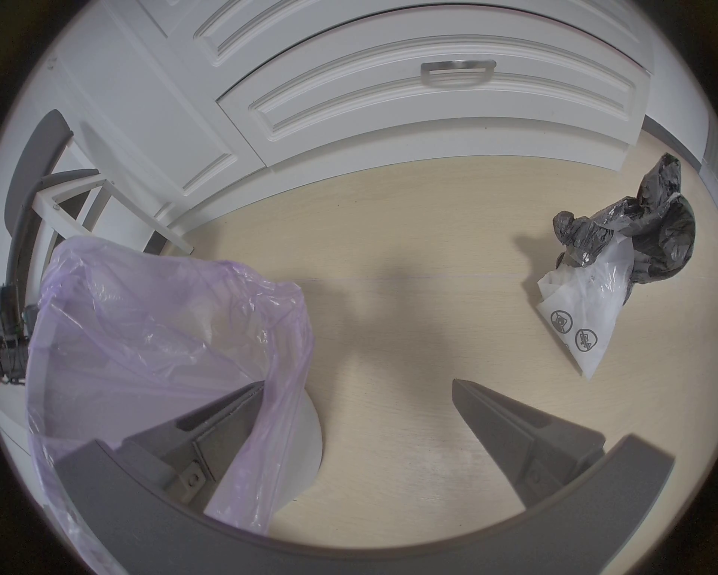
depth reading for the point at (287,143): 31.4 cm
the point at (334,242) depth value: 31.0 cm
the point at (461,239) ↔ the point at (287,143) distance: 36.2 cm
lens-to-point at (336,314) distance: 25.3 cm
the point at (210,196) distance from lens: 45.7 cm
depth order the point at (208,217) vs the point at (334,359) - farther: the point at (208,217)
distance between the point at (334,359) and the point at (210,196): 59.4 cm
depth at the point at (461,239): 23.6 cm
